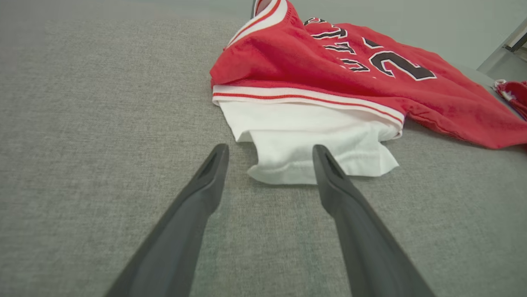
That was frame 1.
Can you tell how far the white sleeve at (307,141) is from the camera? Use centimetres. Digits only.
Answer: 12.3
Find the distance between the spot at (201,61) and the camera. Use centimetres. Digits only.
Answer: 19.6
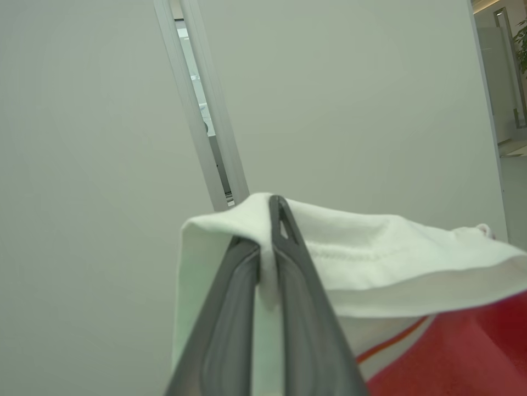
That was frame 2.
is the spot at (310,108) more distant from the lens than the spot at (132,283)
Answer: yes
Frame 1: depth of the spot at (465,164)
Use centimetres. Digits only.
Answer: 19.1
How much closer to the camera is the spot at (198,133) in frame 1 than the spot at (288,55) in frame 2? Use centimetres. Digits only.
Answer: 46.2
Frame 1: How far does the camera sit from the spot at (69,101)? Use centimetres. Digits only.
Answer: 13.9
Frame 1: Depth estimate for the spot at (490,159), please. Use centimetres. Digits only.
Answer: 20.7
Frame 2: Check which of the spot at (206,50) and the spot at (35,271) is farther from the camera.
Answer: spot at (206,50)
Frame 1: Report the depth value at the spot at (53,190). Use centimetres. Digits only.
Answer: 10.6
